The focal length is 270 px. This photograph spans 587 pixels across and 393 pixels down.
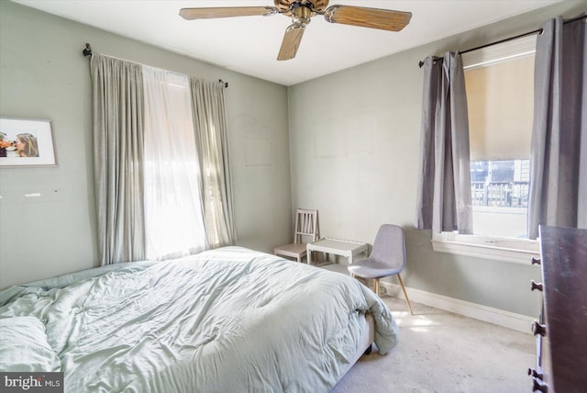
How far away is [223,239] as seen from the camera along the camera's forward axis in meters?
3.07

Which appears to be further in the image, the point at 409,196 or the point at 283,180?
the point at 283,180

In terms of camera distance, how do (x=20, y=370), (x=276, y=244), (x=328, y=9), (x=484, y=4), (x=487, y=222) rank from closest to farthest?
(x=20, y=370) → (x=328, y=9) → (x=484, y=4) → (x=487, y=222) → (x=276, y=244)

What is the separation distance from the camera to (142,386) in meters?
1.02

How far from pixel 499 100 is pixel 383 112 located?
1.03 meters

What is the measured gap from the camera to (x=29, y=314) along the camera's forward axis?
1552 mm

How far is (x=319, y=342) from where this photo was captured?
152 cm

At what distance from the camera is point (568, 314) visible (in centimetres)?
68

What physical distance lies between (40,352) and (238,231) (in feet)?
7.33

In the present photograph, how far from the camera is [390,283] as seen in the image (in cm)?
308

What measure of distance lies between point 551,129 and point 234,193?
297 cm

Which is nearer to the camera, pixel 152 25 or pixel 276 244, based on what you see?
pixel 152 25

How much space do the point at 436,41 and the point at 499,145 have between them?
116 centimetres

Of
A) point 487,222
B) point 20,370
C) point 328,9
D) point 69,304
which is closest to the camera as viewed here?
point 20,370

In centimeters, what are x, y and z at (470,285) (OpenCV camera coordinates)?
(169, 85, 257)

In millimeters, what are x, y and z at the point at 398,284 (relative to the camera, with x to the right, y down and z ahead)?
(1184, 988, 3027)

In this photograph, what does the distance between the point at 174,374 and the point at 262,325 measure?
43 centimetres

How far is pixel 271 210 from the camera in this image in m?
3.72

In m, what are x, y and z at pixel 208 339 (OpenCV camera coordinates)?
(-0.42, 0.70, 1.32)

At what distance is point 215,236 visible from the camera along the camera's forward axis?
9.85ft

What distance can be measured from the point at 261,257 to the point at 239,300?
2.33ft

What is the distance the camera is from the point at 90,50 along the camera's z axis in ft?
7.10

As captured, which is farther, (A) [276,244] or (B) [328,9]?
(A) [276,244]
